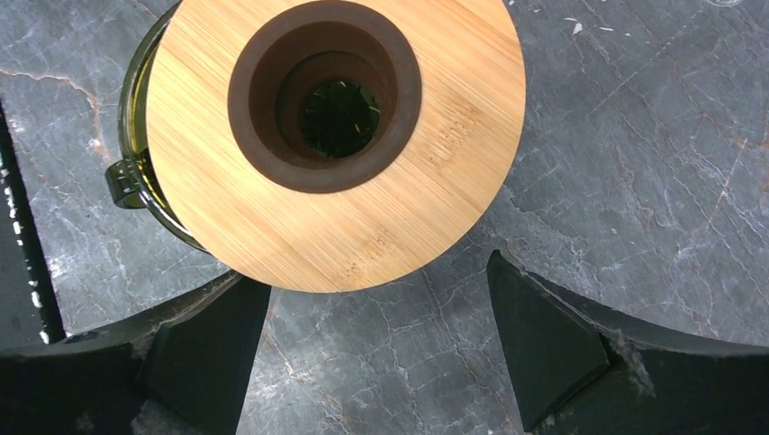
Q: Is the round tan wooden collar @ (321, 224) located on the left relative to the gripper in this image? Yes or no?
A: Yes.
